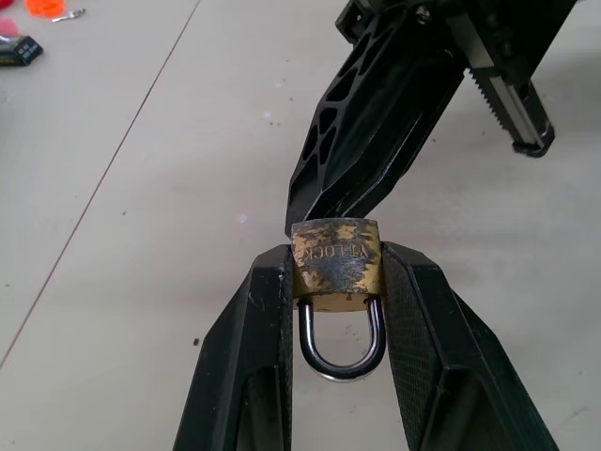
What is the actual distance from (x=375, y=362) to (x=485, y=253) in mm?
113

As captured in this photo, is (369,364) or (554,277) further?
(554,277)

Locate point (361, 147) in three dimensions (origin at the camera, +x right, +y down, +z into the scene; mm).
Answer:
(17, -23, 106)

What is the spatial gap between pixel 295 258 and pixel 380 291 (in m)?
0.023

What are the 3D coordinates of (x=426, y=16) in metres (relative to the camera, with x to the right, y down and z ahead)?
(0.035, -0.058, 0.101)

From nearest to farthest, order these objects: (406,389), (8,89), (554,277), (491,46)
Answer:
(406,389)
(491,46)
(554,277)
(8,89)

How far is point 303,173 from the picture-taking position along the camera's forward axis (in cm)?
11.9

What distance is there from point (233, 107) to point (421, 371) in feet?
0.755

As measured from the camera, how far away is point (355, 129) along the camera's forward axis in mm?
107

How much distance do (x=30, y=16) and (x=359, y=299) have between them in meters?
0.462

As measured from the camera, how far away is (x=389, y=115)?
0.106 meters

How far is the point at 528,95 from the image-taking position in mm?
107

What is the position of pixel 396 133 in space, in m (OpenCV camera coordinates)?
(0.028, -0.027, 0.109)

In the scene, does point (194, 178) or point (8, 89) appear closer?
point (194, 178)

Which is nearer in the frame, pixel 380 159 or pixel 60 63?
pixel 380 159

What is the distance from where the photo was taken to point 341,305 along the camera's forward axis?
0.317 ft

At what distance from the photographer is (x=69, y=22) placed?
1.171 feet

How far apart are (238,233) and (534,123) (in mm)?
137

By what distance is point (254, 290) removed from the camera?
73mm

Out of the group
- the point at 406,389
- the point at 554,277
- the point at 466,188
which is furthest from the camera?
the point at 466,188

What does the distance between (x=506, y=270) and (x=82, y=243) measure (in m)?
0.217

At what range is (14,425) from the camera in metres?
0.149

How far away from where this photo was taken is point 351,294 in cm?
9.0
